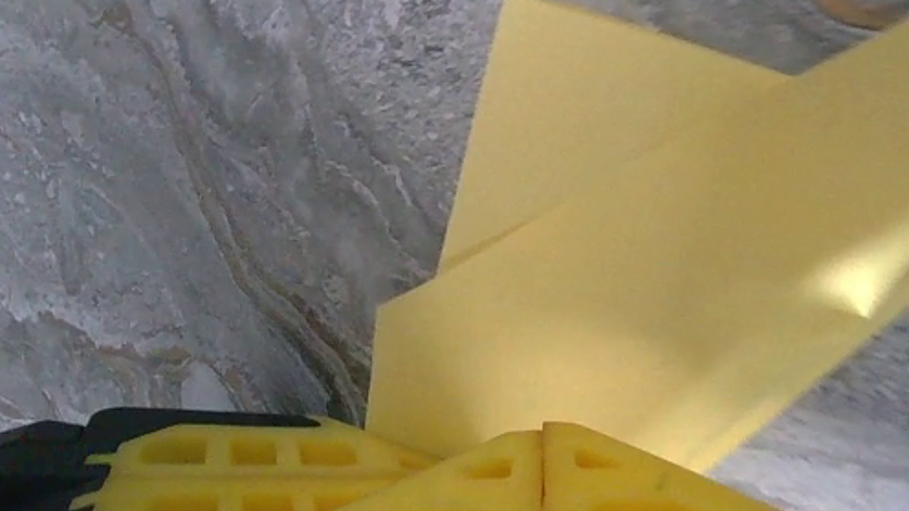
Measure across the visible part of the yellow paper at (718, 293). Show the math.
Real size ≈ 6.1 cm
Endpoints: (709, 465), (732, 59)
Size in the image = √((732 - 709)² + (465 - 59)²) = 407 px
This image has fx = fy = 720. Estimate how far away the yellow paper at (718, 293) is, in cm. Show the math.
Depth = focal length × real size / size in the image = 720 × 6.1 / 407 = 10.8 cm
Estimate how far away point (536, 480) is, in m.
0.075
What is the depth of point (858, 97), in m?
0.091
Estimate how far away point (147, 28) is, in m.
0.157
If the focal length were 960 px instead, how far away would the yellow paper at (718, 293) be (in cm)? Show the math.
Depth = focal length × real size / size in the image = 960 × 6.1 / 407 = 14.4 cm
